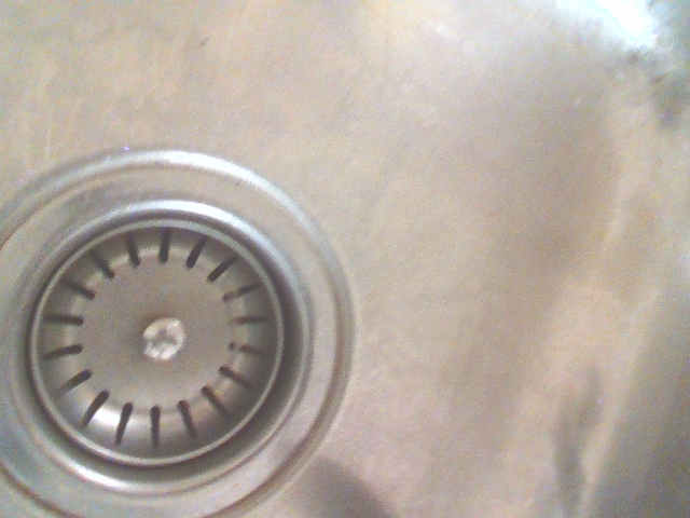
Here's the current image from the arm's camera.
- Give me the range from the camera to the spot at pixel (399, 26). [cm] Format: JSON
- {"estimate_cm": 19.8}
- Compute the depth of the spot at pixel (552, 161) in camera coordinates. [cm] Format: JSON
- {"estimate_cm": 22.1}
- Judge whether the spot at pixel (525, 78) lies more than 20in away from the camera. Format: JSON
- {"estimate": false}
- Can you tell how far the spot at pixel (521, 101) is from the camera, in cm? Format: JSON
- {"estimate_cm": 21.5}
